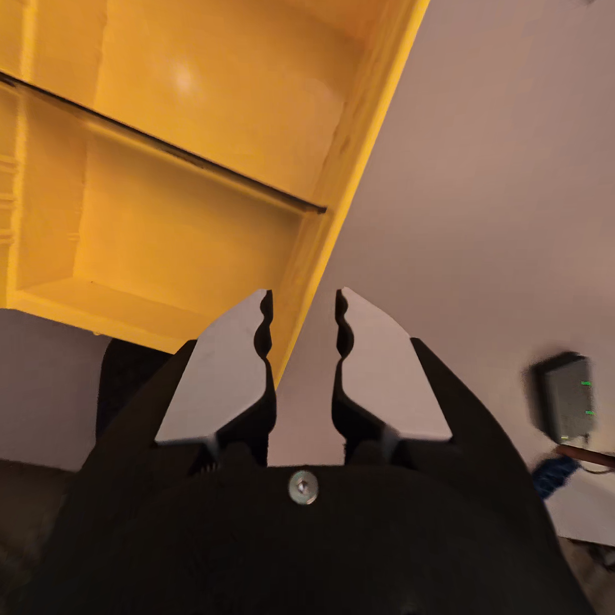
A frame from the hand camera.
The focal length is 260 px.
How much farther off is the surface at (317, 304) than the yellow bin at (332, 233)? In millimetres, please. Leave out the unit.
122
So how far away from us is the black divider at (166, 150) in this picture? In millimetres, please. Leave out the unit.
206
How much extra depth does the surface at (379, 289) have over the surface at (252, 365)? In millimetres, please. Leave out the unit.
185
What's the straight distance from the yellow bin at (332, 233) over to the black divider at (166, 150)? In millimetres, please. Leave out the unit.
163
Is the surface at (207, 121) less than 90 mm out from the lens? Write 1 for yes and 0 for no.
0
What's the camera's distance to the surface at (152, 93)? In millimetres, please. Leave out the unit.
202
